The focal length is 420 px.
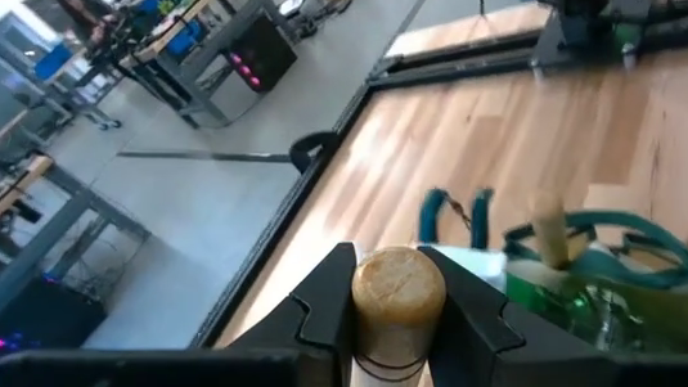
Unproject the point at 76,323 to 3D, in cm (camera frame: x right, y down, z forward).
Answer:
(-168.2, 81.7, 259.1)

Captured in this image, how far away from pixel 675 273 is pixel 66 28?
601.2 centimetres

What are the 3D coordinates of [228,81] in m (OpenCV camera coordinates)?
(-1.141, -1.104, 4.116)

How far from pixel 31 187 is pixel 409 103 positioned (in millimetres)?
2923

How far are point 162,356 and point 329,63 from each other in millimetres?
3578

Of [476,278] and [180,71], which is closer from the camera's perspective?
[476,278]

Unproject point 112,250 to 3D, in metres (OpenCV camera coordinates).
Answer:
(-1.740, 0.425, 3.113)

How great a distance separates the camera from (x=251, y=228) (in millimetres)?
2450

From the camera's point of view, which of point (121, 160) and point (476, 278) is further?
point (121, 160)

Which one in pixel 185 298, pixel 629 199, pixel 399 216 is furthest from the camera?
pixel 185 298

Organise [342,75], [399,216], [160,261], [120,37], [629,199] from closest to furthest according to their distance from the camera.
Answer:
[629,199] → [399,216] → [160,261] → [342,75] → [120,37]

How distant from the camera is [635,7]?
1.651ft

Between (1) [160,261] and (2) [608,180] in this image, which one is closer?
(2) [608,180]

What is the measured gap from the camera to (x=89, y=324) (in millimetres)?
2642

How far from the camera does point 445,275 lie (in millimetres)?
86

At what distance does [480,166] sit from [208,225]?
8.111 ft

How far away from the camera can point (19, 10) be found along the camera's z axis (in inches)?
178.31

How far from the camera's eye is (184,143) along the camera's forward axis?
4.052 metres

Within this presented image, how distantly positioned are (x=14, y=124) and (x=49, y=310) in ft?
10.430

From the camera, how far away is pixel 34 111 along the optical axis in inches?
185.74

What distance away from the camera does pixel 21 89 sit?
4600 millimetres

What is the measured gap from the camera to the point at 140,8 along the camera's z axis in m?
3.504

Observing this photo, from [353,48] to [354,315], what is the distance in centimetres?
353.1
